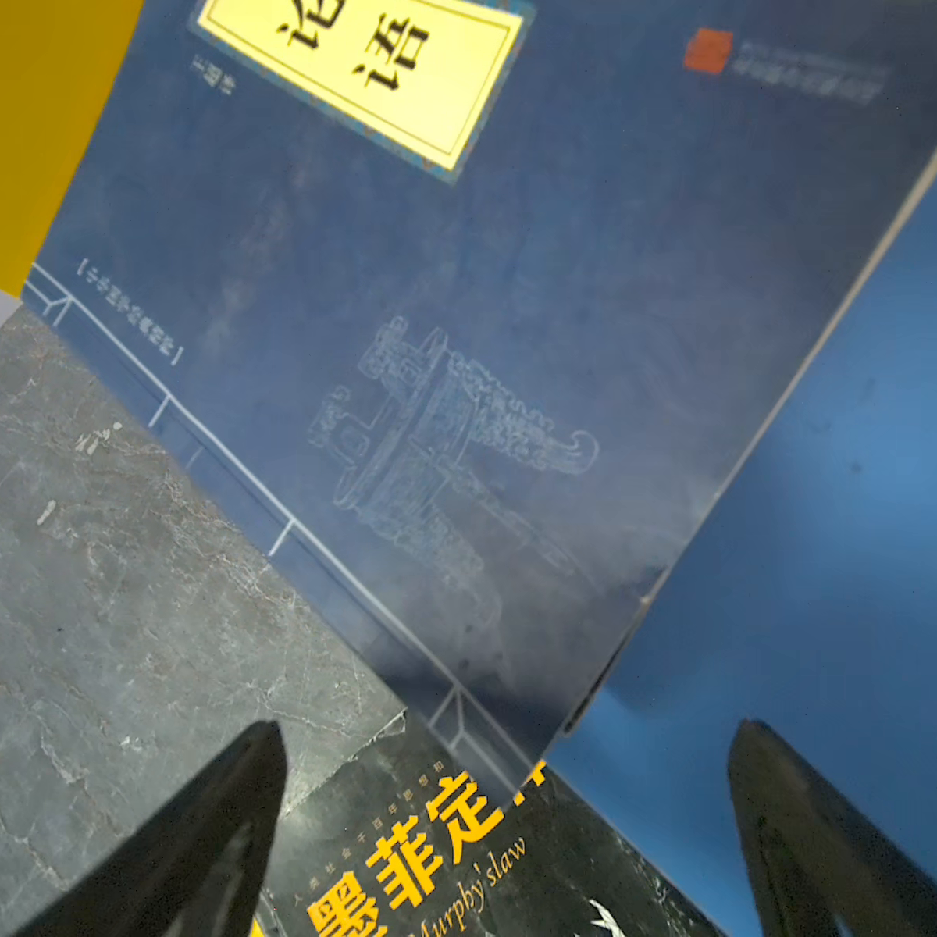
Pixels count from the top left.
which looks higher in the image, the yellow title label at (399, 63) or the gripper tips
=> In the image, the yellow title label at (399, 63) appears higher than the gripper tips.
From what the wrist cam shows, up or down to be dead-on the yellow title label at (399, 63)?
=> The gripper should go up.
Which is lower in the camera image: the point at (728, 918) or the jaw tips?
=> In the camera image, the point at (728, 918) appears lower than the jaw tips.
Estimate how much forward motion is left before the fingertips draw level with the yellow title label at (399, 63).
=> Around 83 mm to go.
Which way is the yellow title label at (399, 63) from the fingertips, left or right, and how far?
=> Best guess: 22 mm to the left.
